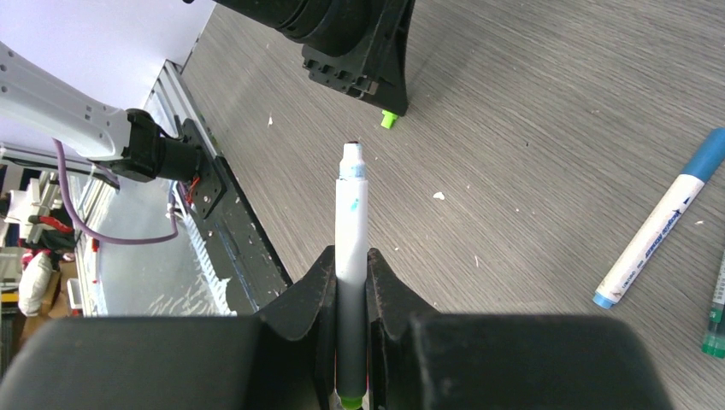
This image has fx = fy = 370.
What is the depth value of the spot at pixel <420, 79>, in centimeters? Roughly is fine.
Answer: 35 centimeters
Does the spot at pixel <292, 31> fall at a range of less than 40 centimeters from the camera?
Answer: yep
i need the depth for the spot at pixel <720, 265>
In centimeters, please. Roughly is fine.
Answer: 21 centimeters
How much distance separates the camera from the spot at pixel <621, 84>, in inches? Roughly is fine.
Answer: 10 inches
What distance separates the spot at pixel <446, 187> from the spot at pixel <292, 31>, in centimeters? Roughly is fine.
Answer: 17 centimeters
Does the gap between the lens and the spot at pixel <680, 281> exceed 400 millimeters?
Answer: nope
